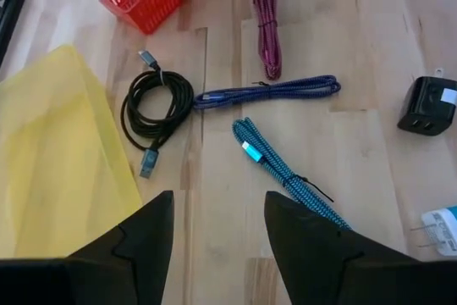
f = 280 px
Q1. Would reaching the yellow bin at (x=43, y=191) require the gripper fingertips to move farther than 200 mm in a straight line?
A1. Yes.

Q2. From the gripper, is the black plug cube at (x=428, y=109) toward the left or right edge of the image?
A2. right

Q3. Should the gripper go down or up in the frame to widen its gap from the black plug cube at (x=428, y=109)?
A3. down

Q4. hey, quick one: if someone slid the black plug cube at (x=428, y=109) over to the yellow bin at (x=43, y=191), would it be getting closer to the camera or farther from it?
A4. farther

